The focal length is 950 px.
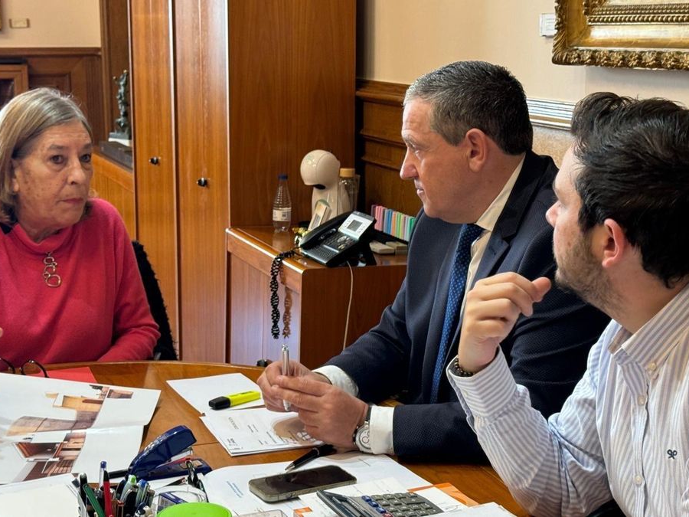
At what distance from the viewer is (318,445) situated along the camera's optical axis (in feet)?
5.31

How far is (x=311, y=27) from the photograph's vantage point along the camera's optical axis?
10.8ft

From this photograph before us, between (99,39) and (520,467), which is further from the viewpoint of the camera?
(99,39)

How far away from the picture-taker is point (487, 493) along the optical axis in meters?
1.48

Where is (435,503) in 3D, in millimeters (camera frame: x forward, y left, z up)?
(1402, -135, -362)

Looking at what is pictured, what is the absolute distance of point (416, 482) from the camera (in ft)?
4.87

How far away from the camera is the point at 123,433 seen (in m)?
1.66

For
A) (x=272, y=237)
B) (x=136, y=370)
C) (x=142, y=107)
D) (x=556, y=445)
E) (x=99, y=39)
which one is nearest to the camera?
(x=556, y=445)

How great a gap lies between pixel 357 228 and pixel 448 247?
840 millimetres

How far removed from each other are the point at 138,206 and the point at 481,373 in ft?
10.5

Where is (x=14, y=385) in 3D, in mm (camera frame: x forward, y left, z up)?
(1837, 644, -248)

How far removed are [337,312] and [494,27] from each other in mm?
969

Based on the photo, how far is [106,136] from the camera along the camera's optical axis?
708cm

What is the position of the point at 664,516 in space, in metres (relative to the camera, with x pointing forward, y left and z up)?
(1.23, -0.41, -0.33)

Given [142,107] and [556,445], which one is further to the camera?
[142,107]

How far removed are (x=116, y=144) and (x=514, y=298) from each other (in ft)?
13.8

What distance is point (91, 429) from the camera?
5.49 ft

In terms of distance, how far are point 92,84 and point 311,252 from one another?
15.4ft

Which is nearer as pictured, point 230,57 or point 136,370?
point 136,370

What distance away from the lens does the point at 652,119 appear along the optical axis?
1.18 m

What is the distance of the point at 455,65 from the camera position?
1.96m

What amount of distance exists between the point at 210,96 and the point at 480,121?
5.58 feet

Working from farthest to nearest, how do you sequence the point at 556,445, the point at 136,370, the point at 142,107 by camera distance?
the point at 142,107 → the point at 136,370 → the point at 556,445
